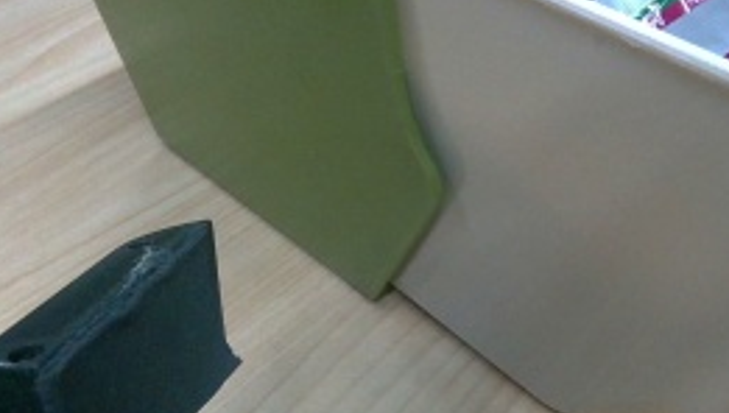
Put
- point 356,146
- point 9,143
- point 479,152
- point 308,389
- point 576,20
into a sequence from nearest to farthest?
point 576,20 < point 479,152 < point 356,146 < point 308,389 < point 9,143

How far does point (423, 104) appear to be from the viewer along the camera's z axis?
0.116 m

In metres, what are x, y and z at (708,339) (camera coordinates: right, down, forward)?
(0.053, 0.020, 0.086)

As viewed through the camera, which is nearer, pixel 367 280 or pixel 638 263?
pixel 638 263

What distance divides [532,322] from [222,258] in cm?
11.3

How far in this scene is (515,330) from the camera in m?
0.140

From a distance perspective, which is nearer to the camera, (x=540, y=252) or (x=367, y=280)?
(x=540, y=252)

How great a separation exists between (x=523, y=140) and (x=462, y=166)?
1.9 centimetres

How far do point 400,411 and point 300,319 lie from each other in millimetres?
43

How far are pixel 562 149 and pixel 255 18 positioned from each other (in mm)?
79

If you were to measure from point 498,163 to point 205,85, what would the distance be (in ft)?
0.356

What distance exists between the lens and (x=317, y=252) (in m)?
0.194

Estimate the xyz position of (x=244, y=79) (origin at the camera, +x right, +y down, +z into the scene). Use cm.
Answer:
(-2.9, -3.2, 15.9)

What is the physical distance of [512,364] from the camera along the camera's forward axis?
0.509 feet

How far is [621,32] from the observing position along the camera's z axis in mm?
68

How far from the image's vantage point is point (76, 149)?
25.4 centimetres

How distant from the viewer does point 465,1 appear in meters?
0.084

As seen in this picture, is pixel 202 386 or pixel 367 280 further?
pixel 367 280

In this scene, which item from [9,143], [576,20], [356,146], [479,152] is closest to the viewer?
[576,20]

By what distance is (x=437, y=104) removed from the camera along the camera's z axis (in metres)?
0.105

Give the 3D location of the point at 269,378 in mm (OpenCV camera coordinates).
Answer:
(-26, 49, 173)

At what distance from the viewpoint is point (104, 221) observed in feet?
0.735

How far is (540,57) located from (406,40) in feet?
0.109
